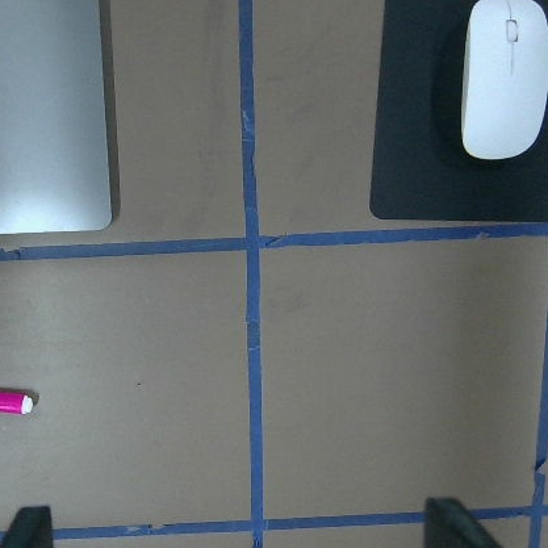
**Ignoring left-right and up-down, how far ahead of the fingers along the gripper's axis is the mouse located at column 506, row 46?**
Roughly 286 mm ahead of the tips.

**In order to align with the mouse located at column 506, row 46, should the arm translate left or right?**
Right.

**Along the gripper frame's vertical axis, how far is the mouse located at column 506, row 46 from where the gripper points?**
200 mm up.

